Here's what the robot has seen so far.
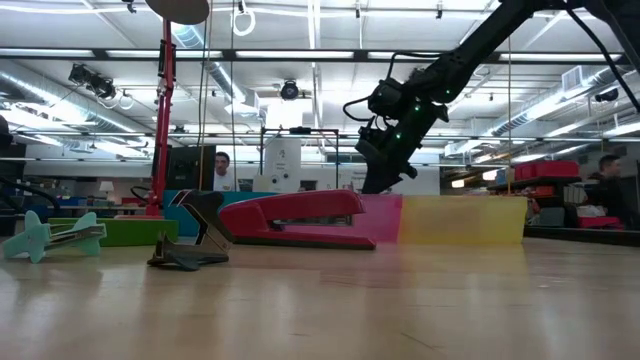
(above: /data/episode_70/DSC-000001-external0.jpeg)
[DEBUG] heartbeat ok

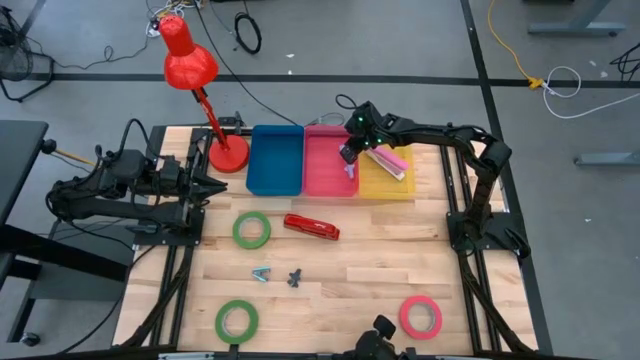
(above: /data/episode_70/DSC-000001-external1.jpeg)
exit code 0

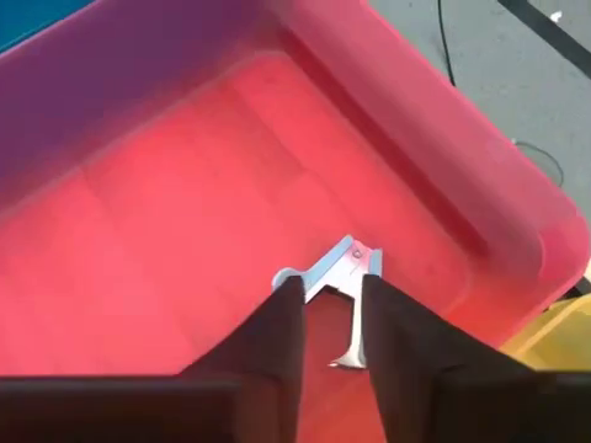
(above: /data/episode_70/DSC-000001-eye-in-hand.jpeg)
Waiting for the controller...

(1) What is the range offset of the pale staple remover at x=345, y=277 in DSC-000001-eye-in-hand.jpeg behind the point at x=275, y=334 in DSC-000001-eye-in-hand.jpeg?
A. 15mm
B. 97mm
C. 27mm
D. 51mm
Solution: B
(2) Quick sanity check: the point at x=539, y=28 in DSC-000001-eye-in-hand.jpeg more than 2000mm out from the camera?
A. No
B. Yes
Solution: A
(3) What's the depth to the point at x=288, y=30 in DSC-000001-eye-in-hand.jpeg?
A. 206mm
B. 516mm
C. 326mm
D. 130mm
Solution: A
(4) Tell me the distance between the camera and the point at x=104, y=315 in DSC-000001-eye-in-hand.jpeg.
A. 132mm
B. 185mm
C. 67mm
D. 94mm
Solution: B
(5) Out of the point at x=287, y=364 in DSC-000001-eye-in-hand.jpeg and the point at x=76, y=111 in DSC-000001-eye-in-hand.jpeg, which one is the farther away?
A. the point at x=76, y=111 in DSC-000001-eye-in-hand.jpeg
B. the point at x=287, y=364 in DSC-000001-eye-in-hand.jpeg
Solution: A
